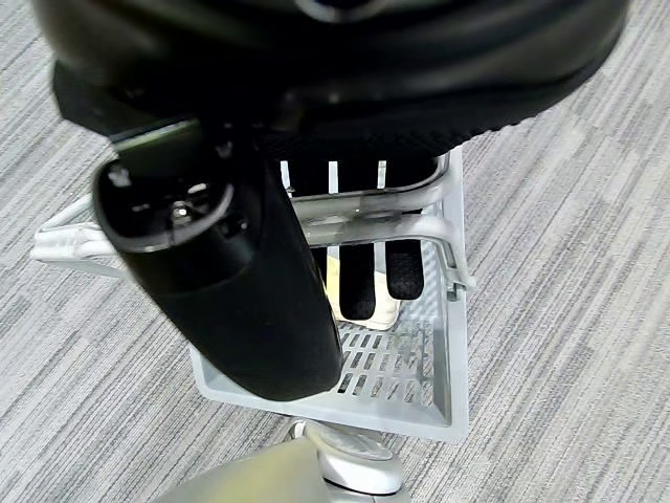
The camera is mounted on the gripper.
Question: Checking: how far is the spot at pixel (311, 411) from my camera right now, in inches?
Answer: 12.5 in.

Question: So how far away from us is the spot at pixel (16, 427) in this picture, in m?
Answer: 0.559 m.

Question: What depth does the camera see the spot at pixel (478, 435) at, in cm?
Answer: 55.7 cm.

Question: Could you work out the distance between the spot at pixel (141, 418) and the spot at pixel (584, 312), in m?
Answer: 0.836 m.

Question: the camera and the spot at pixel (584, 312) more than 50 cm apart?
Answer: Yep.

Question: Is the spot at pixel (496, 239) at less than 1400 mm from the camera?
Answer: Yep.

